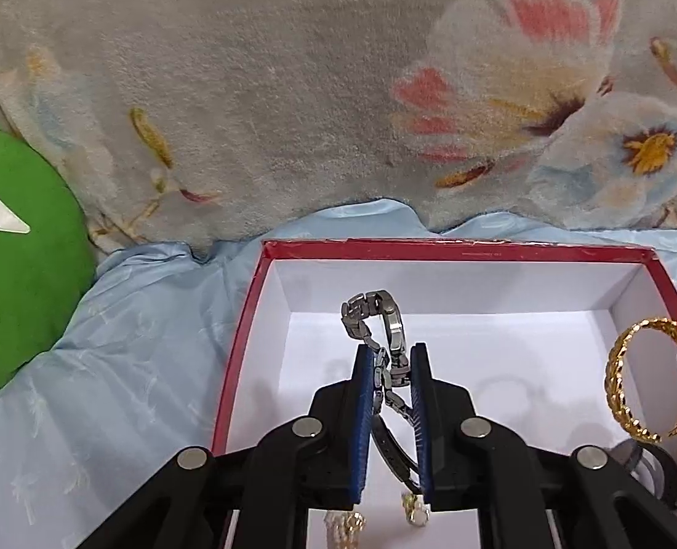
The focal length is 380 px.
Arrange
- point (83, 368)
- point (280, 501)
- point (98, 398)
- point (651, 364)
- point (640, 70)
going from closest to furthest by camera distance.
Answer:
1. point (280, 501)
2. point (640, 70)
3. point (651, 364)
4. point (98, 398)
5. point (83, 368)

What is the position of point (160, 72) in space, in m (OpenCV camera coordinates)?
(-0.148, -0.156, 0.248)

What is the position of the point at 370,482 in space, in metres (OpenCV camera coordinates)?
(0.019, 0.149, 0.240)

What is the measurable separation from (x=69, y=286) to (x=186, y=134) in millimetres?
250

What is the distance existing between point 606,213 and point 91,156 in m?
0.560

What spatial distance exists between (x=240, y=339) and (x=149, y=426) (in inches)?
5.69

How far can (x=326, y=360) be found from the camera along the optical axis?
0.310 metres

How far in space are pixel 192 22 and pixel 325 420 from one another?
10.71 inches

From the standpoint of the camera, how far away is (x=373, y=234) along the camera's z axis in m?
0.355

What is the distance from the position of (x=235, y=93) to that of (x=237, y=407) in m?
0.229

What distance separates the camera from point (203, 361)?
0.310m

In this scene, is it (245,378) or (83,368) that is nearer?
(245,378)

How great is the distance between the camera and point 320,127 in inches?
11.57

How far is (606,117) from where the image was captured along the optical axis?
0.248m

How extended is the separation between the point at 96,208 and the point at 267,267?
27.6 cm

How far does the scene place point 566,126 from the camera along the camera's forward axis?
0.264 m

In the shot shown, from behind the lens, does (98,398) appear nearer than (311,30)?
No

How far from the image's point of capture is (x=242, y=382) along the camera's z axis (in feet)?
0.756

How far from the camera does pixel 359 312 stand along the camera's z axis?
0.458 feet

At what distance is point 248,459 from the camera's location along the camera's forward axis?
2.83 inches

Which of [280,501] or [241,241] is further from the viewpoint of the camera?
[241,241]

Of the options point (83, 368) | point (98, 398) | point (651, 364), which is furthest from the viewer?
point (83, 368)

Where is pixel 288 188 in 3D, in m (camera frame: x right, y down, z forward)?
(-0.048, -0.081, 0.354)
